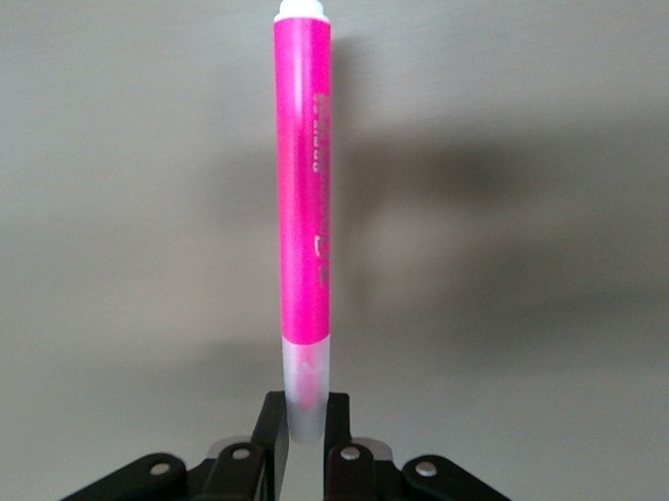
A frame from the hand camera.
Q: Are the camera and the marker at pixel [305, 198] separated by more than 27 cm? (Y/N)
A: N.
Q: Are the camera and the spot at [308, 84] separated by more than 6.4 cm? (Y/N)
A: Y.
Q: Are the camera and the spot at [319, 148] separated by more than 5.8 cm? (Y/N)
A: Y.
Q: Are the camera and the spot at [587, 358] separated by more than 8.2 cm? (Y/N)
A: Y.
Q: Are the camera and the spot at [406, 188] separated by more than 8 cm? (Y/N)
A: Y.
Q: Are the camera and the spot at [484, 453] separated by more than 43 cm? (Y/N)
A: N.
